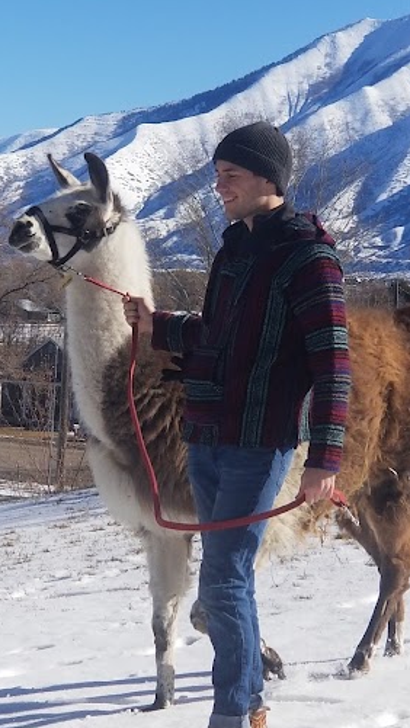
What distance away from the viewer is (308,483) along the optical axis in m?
3.46

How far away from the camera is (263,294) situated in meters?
3.55

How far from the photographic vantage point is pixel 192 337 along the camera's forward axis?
13.6 feet

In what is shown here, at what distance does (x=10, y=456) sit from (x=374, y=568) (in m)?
27.9

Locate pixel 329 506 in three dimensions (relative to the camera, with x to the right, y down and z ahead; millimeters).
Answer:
(563, 645, 5076)

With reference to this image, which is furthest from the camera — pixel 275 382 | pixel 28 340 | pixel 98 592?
pixel 28 340

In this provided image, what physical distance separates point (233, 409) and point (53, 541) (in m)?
9.09

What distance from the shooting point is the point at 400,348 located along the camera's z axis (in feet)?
18.8

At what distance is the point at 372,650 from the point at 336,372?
2.24 m

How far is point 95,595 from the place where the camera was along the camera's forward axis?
787cm

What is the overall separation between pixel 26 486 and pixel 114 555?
17.2 meters

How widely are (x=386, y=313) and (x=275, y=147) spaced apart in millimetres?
2571

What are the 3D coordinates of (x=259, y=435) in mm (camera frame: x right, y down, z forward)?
(172, 224, 3526)

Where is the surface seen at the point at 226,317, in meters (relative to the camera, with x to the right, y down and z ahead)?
(0.07, -0.15, 3.65)

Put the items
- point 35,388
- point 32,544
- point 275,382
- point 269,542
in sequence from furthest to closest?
point 35,388, point 32,544, point 269,542, point 275,382

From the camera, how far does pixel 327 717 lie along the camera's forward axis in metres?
4.35

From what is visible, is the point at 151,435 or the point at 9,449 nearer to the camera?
the point at 151,435

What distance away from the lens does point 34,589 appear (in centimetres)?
868

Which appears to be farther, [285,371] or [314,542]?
[314,542]

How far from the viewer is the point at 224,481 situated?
3616 millimetres

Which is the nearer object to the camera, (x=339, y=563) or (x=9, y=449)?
(x=339, y=563)

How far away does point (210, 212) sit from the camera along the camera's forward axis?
24178mm

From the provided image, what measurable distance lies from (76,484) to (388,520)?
18.3 meters
